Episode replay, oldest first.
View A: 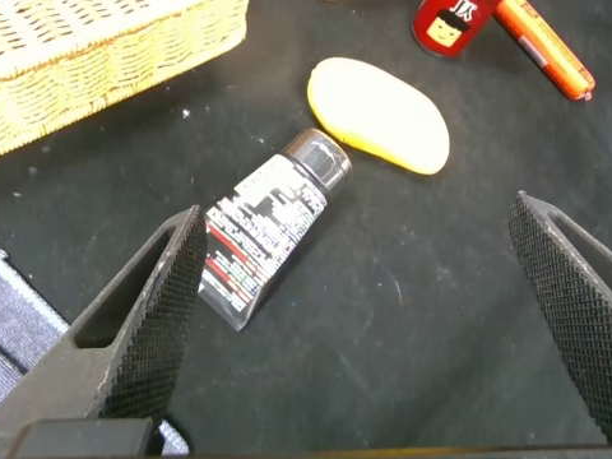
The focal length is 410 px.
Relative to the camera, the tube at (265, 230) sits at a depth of 26.0 cm.
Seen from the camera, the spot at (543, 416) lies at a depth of 29.7 cm.
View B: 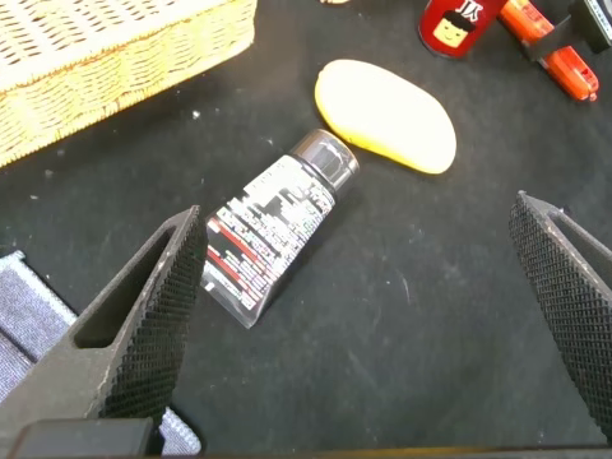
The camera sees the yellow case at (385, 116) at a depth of 29.9 cm.
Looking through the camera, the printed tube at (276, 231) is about 26.4 cm away.
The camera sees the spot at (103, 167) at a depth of 27.5 cm.
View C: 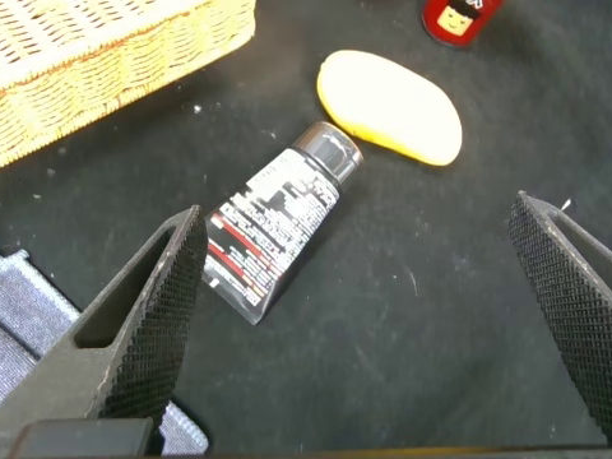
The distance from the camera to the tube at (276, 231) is 26.1 cm.
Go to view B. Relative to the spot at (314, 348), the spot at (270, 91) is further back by 5.6 cm.
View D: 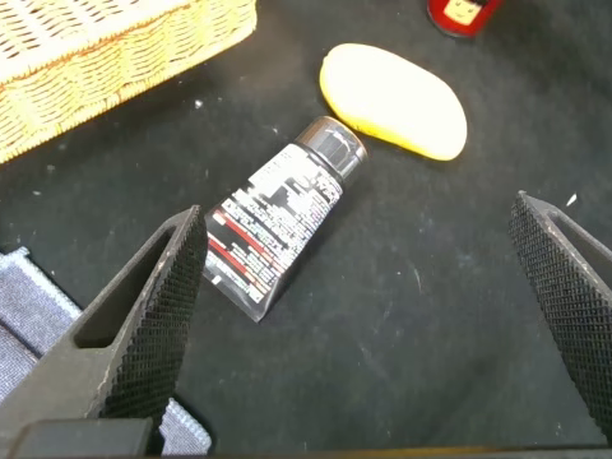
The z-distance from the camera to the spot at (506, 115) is 36.0 cm.
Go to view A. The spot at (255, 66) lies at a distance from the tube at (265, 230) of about 14.6 cm.
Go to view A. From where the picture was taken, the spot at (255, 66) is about 32.7 cm away.
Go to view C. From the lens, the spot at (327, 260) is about 28.6 cm away.
